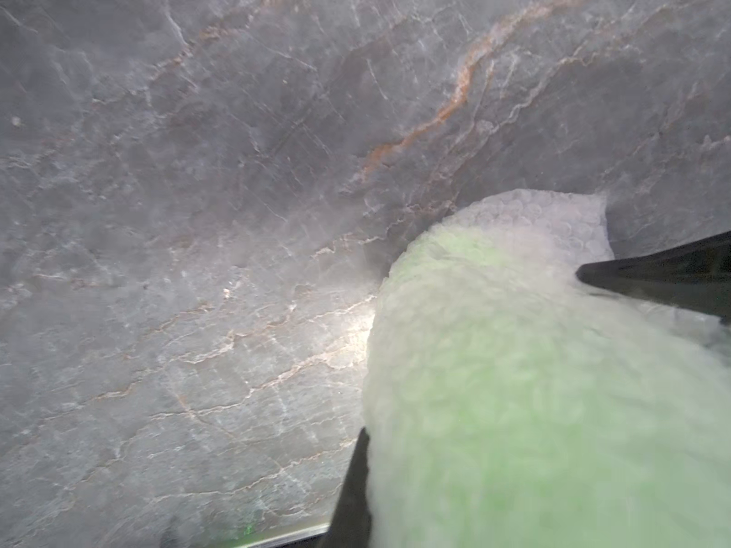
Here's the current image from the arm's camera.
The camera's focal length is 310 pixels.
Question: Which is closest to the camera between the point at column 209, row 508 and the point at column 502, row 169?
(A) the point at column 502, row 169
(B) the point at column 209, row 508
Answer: (A) the point at column 502, row 169

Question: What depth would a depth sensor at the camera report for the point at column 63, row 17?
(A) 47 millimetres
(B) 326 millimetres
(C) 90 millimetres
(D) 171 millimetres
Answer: (D) 171 millimetres

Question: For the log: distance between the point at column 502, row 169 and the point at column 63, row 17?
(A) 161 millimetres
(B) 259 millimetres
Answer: (B) 259 millimetres

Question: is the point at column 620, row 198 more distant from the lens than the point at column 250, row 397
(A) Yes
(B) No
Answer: (B) No

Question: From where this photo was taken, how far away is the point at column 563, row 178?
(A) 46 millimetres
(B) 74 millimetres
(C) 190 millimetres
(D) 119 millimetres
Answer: (C) 190 millimetres

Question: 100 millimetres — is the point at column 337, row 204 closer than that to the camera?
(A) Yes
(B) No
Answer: (B) No

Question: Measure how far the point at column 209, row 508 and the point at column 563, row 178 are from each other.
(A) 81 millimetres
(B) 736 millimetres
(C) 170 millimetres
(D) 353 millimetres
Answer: (D) 353 millimetres

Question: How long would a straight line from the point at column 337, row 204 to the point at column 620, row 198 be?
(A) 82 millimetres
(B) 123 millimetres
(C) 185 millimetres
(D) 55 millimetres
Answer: (C) 185 millimetres

